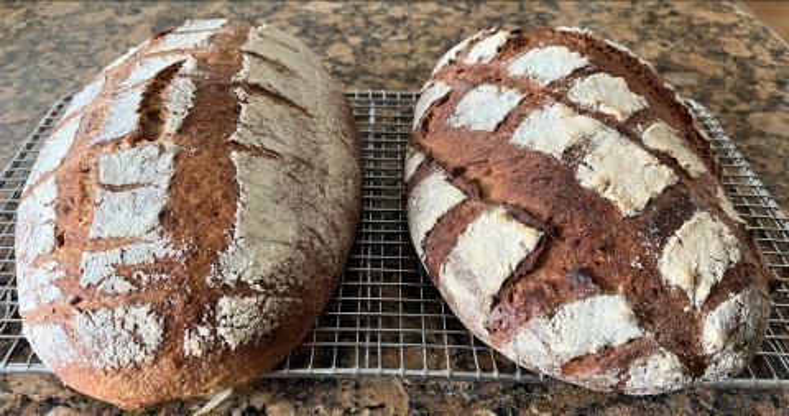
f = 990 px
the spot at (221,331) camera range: 501 millimeters
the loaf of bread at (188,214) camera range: 521 millimeters
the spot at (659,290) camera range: 501 millimeters
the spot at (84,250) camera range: 512 millimeters
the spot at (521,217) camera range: 533 millimeters
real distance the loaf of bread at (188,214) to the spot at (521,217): 177 millimeters
